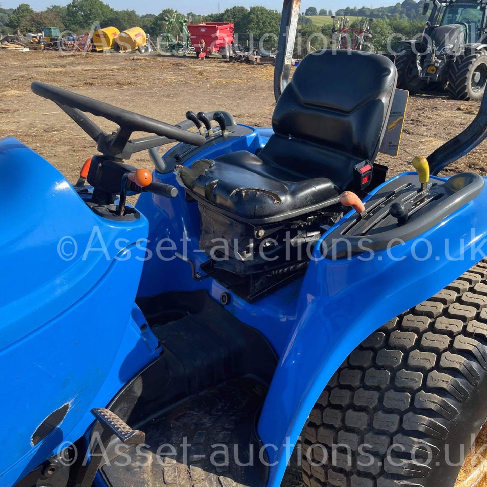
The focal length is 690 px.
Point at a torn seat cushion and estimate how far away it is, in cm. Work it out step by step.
Position in the image: (255, 186)
Endpoints: (179, 175), (337, 197)
Size in the image = sqrt((337 - 179)^2 + (197 - 175)^2) = 160 px
True size ≈ 42.8 cm
Depth = focal length * true size / size in the image = 690 * 42.8 / 160 = 184.6 cm
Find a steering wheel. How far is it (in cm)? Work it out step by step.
Position in the image: (120, 119)
Endpoints: (32, 90), (202, 145)
Size in the image = sqrt((202 - 32)^2 + (145 - 90)^2) = 179 px
True size ≈ 42.3 cm
Depth = focal length * true size / size in the image = 690 * 42.3 / 179 = 163.1 cm
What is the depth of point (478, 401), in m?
1.548
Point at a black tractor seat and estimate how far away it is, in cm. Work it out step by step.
Position in the image: (304, 141)
Endpoints: (220, 211), (394, 67)
Size in the image = sqrt((394 - 220)^2 + (211 - 67)^2) = 226 px
True size ≈ 65.5 cm
Depth = focal length * true size / size in the image = 690 * 65.5 / 226 = 200.0 cm
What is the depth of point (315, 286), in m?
1.587
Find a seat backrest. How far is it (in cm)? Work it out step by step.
Position in the image: (338, 102)
Endpoints: (264, 151), (397, 76)
Size in the image = sqrt((397 - 264)^2 + (151 - 76)^2) = 153 px
True size ≈ 44.8 cm
Depth = focal length * true size / size in the image = 690 * 44.8 / 153 = 202.0 cm
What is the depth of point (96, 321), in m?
1.526
